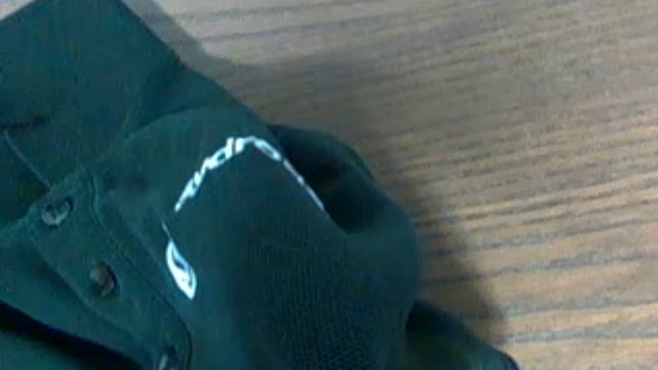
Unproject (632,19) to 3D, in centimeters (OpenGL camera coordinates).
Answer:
(13.8, 7.6, -29.9)

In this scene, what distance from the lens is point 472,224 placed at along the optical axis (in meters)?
0.285

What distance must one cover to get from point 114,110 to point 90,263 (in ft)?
0.260

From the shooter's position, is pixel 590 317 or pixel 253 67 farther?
pixel 253 67

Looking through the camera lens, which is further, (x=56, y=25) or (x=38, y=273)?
(x=56, y=25)

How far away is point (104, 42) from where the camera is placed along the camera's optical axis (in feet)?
1.071

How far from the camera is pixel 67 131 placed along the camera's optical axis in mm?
315

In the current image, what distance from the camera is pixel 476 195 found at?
0.945 ft

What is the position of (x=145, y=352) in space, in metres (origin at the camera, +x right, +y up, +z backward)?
(-0.070, -0.065, -0.264)

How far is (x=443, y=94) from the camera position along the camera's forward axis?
0.303 m

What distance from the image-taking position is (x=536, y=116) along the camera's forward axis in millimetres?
293

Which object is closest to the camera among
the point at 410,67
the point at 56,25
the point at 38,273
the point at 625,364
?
the point at 625,364

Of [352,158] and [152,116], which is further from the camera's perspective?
[152,116]

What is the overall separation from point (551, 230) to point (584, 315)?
38mm

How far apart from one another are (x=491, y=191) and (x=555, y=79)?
0.196 ft

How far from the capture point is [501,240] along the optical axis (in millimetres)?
281

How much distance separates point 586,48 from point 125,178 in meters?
0.206

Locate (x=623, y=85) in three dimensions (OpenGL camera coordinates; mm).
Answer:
(131, 44, -291)

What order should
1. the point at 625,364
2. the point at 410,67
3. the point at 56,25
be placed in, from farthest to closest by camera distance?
1. the point at 56,25
2. the point at 410,67
3. the point at 625,364

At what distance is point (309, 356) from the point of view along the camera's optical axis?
0.445 ft

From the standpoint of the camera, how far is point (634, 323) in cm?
26.4

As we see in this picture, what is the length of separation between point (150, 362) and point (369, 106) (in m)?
0.143

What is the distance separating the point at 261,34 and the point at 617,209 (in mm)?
181
